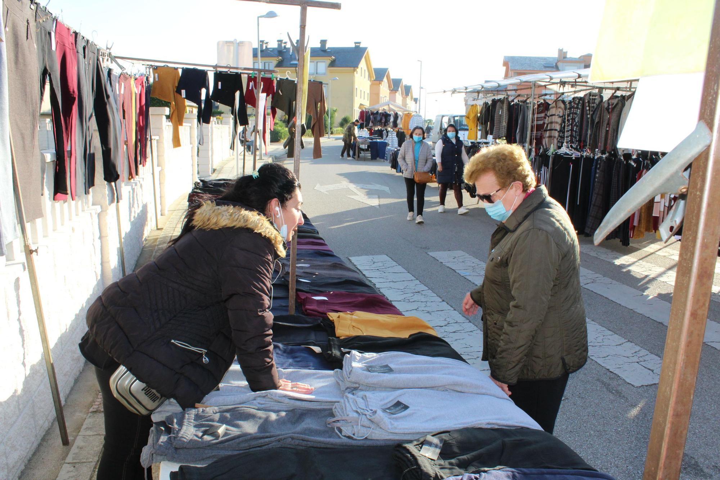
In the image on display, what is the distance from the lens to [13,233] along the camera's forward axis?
227cm

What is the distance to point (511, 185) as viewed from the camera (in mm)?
2492

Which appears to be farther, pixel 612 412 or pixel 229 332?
pixel 612 412

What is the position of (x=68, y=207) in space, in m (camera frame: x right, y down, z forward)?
(-2.46, -0.27, 4.34)

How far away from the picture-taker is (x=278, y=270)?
4457 mm

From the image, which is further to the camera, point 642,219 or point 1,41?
point 642,219

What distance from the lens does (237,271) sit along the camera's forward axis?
2.05 m

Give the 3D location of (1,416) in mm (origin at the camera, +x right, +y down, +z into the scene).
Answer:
(-1820, 896, 2605)

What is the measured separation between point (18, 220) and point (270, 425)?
1860 mm

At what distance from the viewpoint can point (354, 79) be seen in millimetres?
63344

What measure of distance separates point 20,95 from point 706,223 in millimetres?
2954

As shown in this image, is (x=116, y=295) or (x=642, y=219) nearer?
(x=116, y=295)

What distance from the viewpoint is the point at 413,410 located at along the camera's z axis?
2.13 metres

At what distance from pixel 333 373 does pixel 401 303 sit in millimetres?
3538

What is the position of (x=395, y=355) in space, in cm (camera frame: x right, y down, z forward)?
(18, 58, 256)

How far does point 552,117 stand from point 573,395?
7.14 meters

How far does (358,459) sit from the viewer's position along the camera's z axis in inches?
76.1

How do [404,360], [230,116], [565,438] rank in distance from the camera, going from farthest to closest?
[230,116] > [565,438] > [404,360]

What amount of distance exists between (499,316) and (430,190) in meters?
13.7

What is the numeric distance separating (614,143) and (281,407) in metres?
8.44

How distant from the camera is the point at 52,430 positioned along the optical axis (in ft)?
10.9

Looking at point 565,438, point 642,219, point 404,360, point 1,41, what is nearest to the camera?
point 1,41

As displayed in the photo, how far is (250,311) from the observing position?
2.06 m
